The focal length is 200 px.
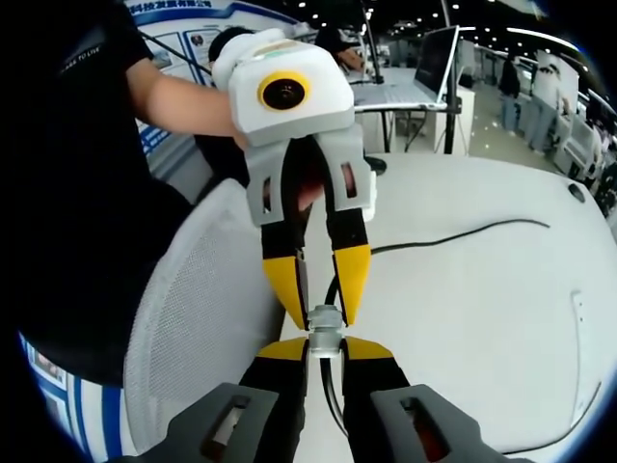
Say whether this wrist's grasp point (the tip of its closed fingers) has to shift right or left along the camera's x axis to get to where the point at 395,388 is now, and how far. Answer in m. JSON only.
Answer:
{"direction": "right", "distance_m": 0.024}

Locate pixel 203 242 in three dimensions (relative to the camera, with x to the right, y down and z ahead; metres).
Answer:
(-0.170, 0.005, 0.271)

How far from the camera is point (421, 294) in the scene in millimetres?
263

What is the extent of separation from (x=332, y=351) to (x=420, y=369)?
18.7cm

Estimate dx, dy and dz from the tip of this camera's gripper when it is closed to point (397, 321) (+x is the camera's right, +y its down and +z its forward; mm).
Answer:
(105, 51, 123)

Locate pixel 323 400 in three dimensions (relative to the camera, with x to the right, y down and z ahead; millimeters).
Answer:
(7, 205, 200)

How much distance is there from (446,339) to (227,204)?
15.02 inches

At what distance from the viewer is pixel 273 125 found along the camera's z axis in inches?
4.27

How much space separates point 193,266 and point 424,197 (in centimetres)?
44.2

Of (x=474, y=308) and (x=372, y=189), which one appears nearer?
(x=372, y=189)

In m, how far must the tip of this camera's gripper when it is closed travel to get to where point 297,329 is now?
0.17

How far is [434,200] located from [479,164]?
25.5 cm

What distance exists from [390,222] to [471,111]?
5.974 ft

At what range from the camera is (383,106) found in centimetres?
41.8

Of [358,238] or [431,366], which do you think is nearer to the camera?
[358,238]

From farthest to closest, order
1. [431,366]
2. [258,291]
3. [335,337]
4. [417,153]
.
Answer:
1. [417,153]
2. [258,291]
3. [431,366]
4. [335,337]

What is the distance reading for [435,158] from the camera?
1.506 ft

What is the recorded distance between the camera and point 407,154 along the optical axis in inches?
19.34

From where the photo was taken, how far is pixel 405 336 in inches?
9.16

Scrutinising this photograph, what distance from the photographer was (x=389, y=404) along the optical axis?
0.04 meters

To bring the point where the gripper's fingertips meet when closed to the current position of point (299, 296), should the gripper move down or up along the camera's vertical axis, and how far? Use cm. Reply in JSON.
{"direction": "up", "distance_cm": 2.8}

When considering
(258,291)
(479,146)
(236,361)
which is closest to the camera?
(236,361)

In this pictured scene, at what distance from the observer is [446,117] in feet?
1.59

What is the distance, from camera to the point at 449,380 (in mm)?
174

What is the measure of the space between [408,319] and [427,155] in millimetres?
447

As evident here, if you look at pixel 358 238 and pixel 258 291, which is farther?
pixel 258 291

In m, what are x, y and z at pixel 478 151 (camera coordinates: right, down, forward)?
(1.856, -1.012, 1.651)
